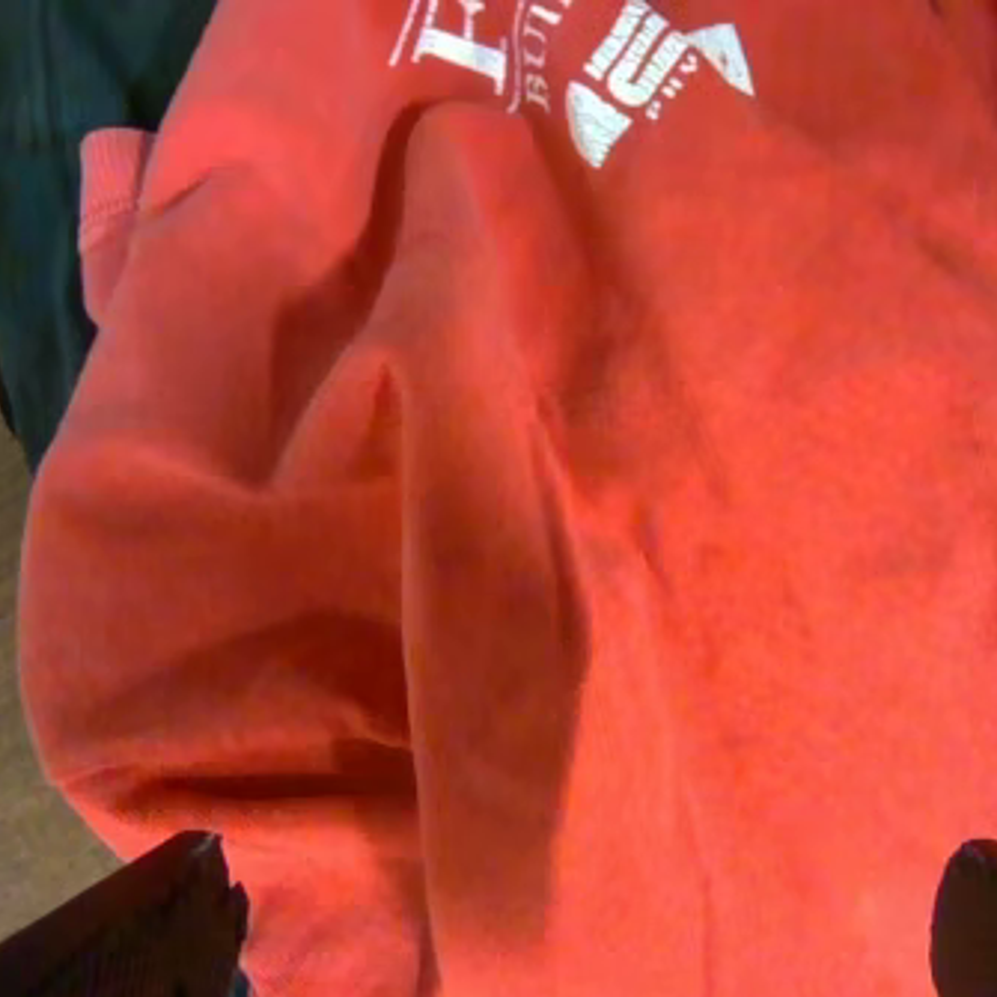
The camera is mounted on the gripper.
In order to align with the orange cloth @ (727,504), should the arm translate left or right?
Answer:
Right
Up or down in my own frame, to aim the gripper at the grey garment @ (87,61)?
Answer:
Up
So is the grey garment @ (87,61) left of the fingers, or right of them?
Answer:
Left
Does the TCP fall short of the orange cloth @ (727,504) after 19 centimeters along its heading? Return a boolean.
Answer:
False
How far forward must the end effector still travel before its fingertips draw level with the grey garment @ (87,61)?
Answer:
17.0 centimeters
